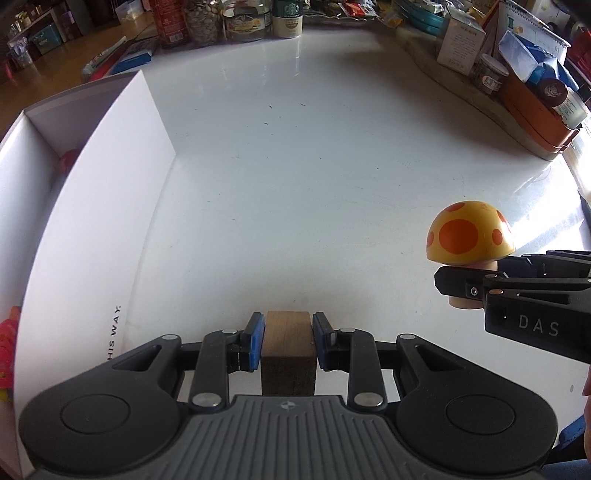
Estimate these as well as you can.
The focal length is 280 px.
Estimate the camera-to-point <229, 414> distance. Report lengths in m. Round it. roughly 0.05m
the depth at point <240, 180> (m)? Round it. roughly 0.27m
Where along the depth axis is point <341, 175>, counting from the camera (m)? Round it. roughly 0.27m
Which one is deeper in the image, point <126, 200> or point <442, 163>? point <442, 163>
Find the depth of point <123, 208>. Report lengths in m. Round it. roughly 0.19m
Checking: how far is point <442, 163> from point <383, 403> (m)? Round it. roughly 0.32m
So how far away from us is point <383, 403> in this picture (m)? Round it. roughly 0.06m
